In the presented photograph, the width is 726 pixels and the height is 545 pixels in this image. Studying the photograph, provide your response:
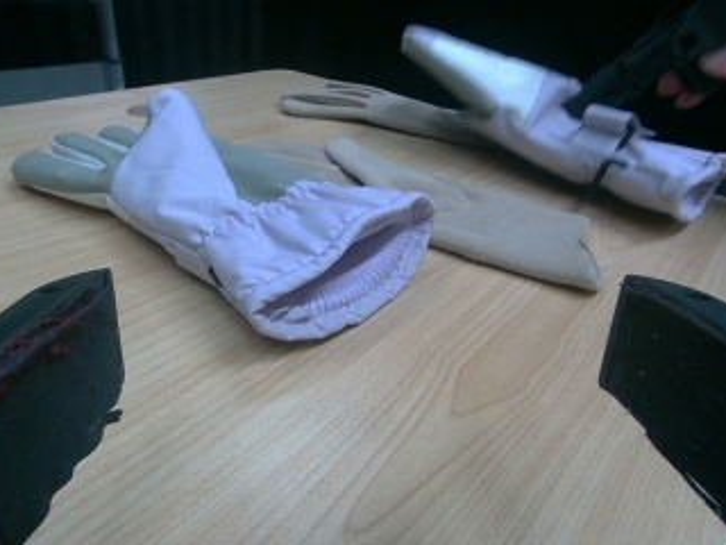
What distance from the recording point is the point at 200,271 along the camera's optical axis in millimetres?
210

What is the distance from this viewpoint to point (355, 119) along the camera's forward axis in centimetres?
46.2

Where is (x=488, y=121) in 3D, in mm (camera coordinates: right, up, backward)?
(92, 112, -375)

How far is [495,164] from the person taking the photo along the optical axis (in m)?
0.400

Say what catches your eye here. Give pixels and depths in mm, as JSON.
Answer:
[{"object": "beige glove", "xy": [504, 228], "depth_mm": 291}]

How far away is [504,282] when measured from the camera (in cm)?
25.4

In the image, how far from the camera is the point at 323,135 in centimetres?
42.6

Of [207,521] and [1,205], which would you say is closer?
[207,521]

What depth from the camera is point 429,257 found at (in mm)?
266

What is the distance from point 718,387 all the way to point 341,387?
4.86 inches

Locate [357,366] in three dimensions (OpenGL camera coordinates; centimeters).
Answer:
(-0.3, -3.6, -18.9)

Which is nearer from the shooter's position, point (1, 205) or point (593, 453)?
point (593, 453)

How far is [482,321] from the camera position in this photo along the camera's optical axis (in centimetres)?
22.4

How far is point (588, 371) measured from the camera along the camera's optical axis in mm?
203

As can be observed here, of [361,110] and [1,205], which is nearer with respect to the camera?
[1,205]

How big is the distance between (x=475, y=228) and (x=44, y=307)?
24.7cm

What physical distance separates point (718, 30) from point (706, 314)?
1.017 ft

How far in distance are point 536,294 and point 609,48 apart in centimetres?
37.7
